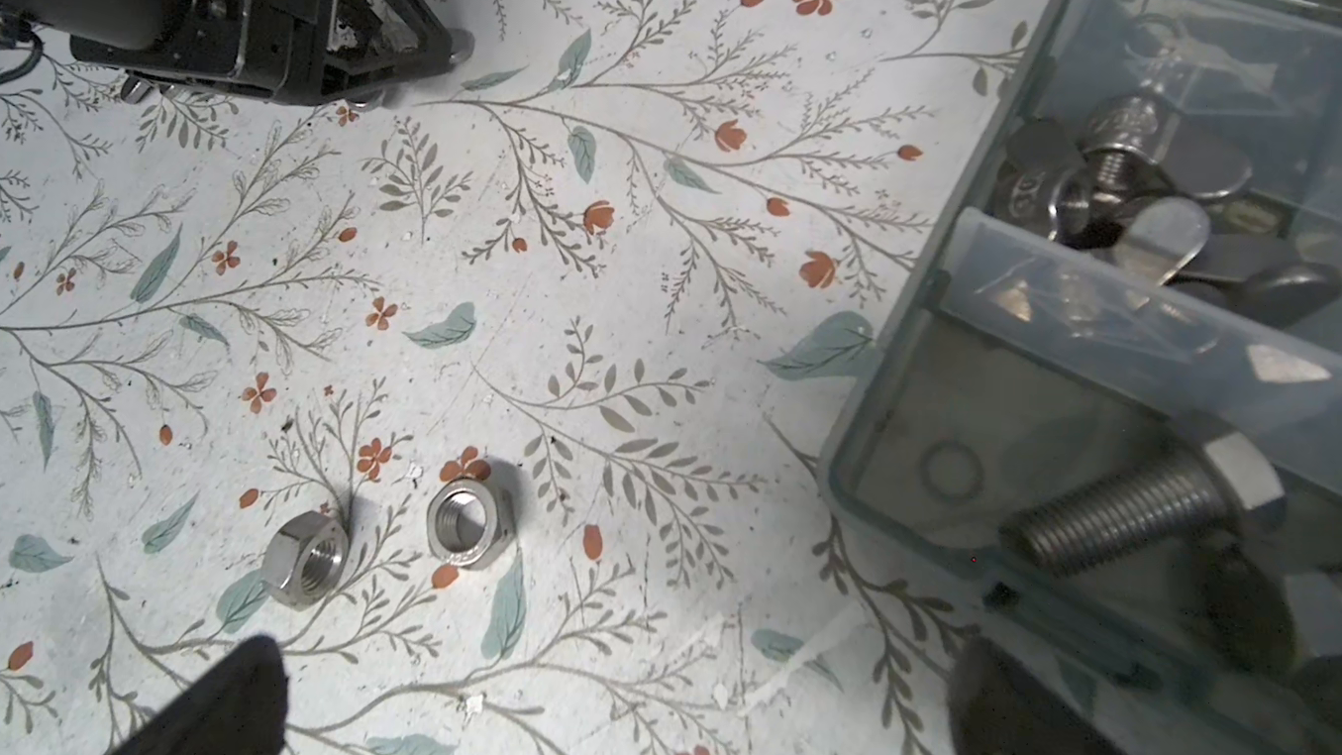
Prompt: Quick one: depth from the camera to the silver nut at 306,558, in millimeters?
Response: roughly 202 millimeters

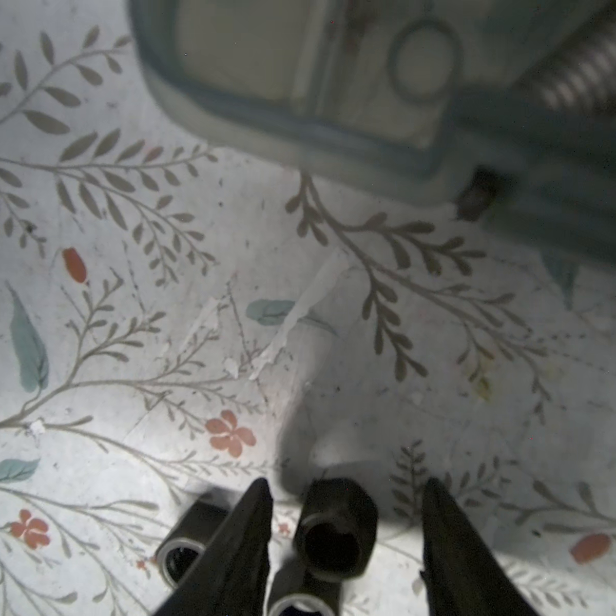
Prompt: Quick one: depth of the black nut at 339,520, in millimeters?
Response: roughly 90 millimeters

